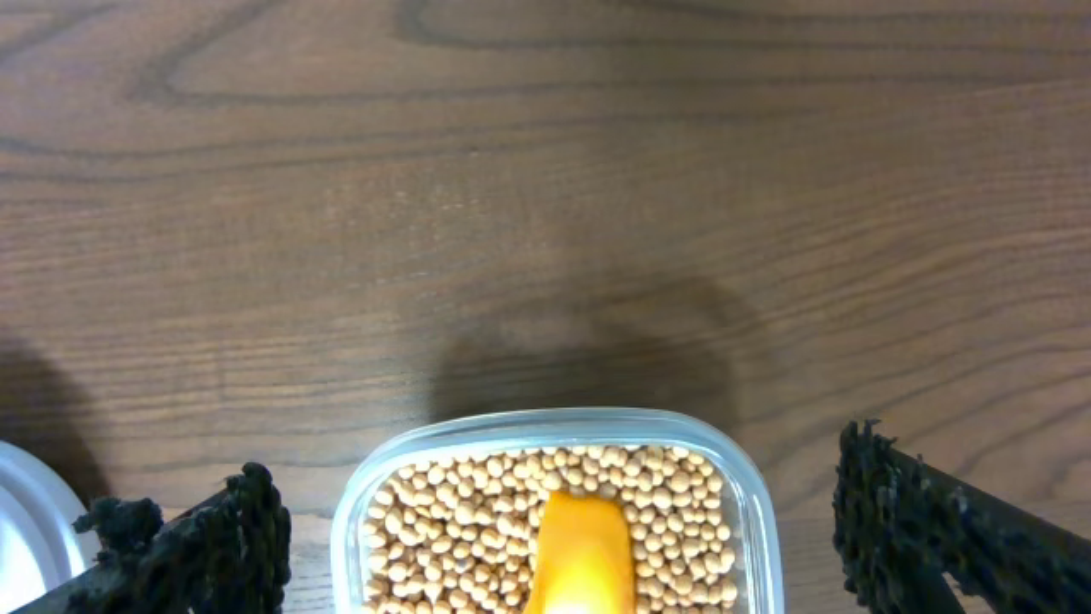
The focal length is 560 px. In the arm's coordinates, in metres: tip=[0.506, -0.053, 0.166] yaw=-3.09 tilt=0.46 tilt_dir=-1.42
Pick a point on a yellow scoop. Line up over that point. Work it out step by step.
Yellow scoop: pixel (585, 585)
Where the gripper would land: (555, 407)
Error right in the picture: about 0.011 m
Error up in the picture: about -0.058 m
Picture right, in the arm's axes = (cos(yaw), sin(yaw)) = (cos(-3.09), sin(-3.09)) = (-0.999, -0.052)
Picture up, in the arm's axes = (-sin(yaw), cos(yaw)) = (0.052, -0.999)
Move = error right * picture right + error up * picture up = 0.011 * (-0.999, -0.052) + (-0.058) * (0.052, -0.999) = (-0.014, 0.057) m
New position = tip + move = (0.506, -0.053) + (-0.014, 0.057) = (0.492, 0.004) m
Length of the move = sqrt((-0.014)^2 + 0.057^2) = 0.059 m
Lined up before the move (within 0.02 m)? 0.059 >= 0.02, so no
